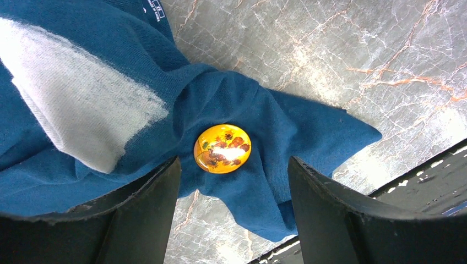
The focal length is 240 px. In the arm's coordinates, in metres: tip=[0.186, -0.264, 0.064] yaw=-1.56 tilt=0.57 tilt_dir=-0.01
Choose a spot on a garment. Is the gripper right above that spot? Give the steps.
Garment: pixel (110, 104)
Where the gripper would land: (233, 145)
Offset right in the image ≈ -0.047 m
Offset up in the image ≈ 0.047 m
Image right, in the arm's axes = (cos(yaw), sin(yaw)) = (cos(-1.56), sin(-1.56)) = (0.011, -1.000)
Image up, in the arm's axes = (-sin(yaw), cos(yaw)) = (1.000, 0.011)
Move = offset right × image right + offset up × image up = -0.047 × (0.011, -1.000) + 0.047 × (1.000, 0.011) = (0.046, 0.048) m
New position = tip + move = (0.186, -0.264) + (0.046, 0.048) = (0.232, -0.216) m
Length of the move = √(0.046² + 0.048²) = 0.066 m
Lined up (within 0.02 m)? 0.066 ≥ 0.02, so no
